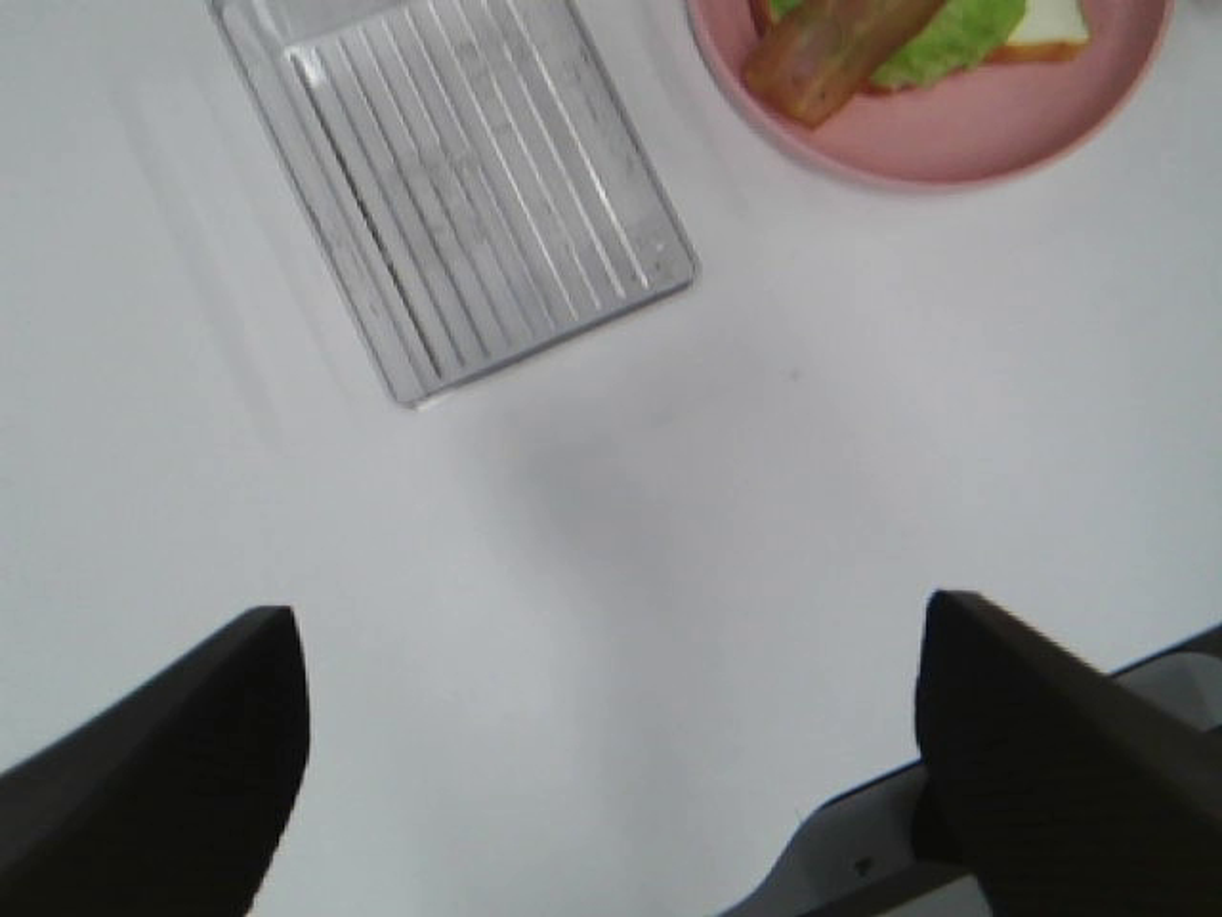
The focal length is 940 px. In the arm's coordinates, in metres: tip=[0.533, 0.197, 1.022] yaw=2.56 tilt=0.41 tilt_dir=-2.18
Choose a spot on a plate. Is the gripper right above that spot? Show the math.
Plate: at (995, 123)
Where the gripper would land: (583, 522)
Offset right in the image: about 0.178 m
Offset up in the image: about 0.178 m
Image right, in the arm's axes = (cos(yaw), sin(yaw)) = (cos(2.56), sin(2.56)) = (-0.836, 0.549)
Image up, in the arm's axes = (-sin(yaw), cos(yaw)) = (-0.549, -0.836)
Move = offset right * image right + offset up * image up = 0.178 * (-0.836, 0.549) + 0.178 * (-0.549, -0.836) = (-0.247, -0.051) m
New position = tip + move = (0.533, 0.197) + (-0.247, -0.051) = (0.286, 0.146) m
Distance to move = sqrt((-0.247)^2 + (-0.051)^2) = 0.252 m
Lined up (within 0.02 m)? 0.252 >= 0.02, so no
